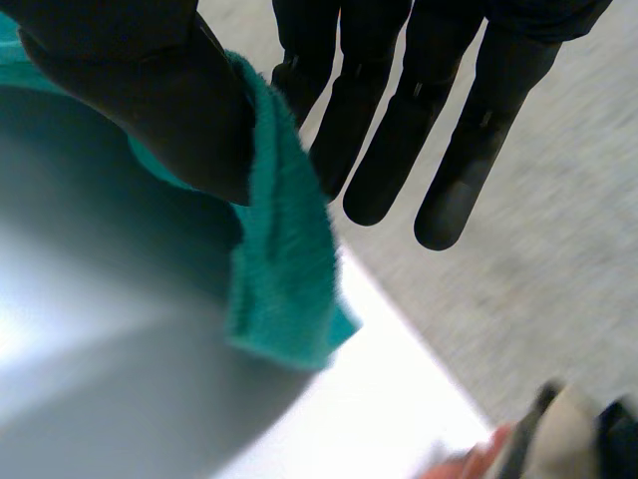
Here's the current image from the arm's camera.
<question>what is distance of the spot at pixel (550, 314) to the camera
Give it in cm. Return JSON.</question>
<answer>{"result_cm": 46.0}</answer>
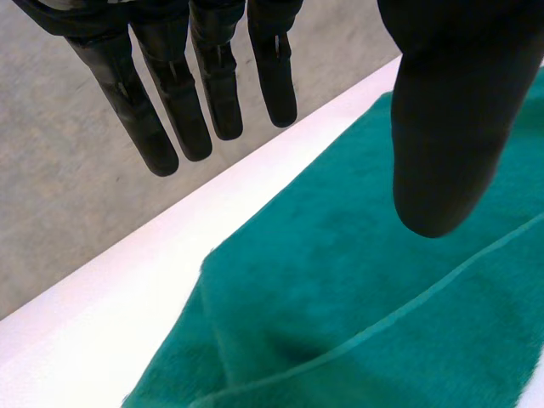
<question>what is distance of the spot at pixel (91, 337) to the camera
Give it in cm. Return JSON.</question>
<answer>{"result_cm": 42.1}</answer>
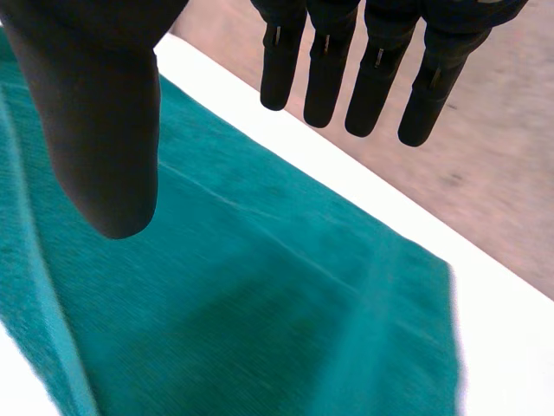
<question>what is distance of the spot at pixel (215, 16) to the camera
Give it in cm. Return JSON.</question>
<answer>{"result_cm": 80.2}</answer>
